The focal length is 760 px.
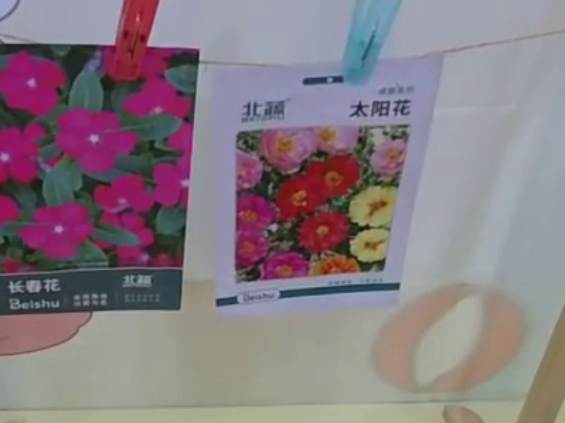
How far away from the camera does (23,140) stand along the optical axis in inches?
14.38

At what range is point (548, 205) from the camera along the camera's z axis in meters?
0.64

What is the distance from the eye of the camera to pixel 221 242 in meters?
0.43

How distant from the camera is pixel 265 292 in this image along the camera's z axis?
1.476 feet

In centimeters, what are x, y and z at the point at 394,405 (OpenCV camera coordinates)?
(11.1, 21.4, 74.1)

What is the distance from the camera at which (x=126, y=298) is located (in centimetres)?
42.8

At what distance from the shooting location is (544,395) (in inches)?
22.19

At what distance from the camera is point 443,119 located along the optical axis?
0.59 m

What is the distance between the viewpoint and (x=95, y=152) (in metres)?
0.38

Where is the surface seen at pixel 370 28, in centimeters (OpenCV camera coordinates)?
(3.9, -9.2, 36.7)

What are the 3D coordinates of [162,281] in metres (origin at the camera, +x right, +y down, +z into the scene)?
(-0.069, 0.045, 0.433)

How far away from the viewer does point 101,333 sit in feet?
2.20
